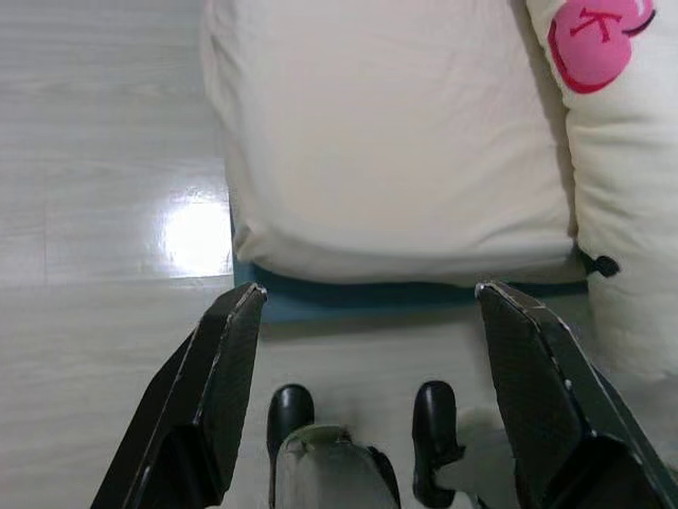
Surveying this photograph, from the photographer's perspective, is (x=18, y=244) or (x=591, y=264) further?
(x=18, y=244)

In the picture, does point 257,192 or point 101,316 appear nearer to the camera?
point 257,192

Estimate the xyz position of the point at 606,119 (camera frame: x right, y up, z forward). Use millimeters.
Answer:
(215, 107, 345)

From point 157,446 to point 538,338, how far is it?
0.068 meters

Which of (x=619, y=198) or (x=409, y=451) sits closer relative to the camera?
(x=619, y=198)

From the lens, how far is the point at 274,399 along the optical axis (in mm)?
632

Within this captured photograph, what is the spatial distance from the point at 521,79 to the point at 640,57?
96 millimetres

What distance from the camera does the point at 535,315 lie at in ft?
0.284

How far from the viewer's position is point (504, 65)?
0.400 m

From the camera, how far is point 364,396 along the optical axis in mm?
671

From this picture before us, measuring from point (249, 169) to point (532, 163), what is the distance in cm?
24.7

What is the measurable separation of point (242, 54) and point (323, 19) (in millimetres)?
77

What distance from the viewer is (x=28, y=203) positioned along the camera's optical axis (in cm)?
62.5

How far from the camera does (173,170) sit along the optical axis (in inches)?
26.58

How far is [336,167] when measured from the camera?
345mm

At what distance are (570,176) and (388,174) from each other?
0.170 m

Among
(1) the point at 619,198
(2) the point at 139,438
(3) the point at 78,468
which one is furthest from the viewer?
(3) the point at 78,468

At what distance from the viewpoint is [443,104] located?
0.375 metres

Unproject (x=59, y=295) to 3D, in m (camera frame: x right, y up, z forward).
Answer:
(-0.404, -0.063, 0.612)

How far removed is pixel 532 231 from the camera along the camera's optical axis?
1.200 feet

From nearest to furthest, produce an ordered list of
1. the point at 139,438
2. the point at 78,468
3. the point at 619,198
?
the point at 139,438 < the point at 619,198 < the point at 78,468

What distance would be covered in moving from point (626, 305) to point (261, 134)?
1.112 ft

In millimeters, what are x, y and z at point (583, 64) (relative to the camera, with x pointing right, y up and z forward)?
(202, 156, 355)
